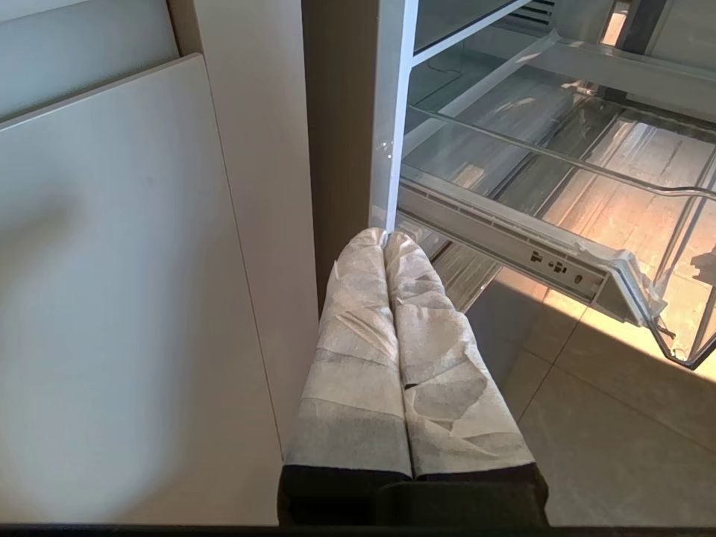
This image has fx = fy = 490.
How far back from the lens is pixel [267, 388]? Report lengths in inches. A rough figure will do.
14
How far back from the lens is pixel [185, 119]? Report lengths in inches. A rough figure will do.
8
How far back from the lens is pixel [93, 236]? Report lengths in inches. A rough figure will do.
7
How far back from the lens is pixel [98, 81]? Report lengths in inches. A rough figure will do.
7
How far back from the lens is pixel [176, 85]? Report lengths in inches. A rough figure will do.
7
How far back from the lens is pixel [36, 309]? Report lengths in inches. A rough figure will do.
7
